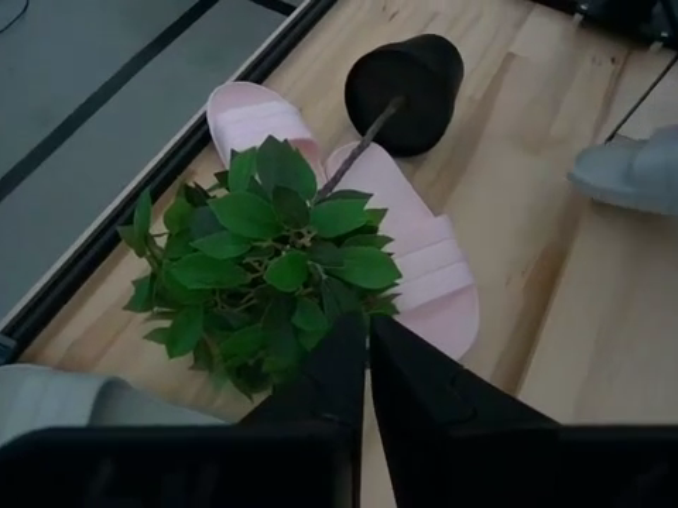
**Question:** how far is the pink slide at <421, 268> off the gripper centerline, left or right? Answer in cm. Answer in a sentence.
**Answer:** To line the gripper up with the pink slide at <421, 268>, it needs to move 7.5 cm right.

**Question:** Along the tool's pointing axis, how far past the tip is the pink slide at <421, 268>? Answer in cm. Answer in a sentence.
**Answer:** Only counting the approach direction, the pink slide at <421, 268> is forward of the fingertip plane by 28.8 cm.

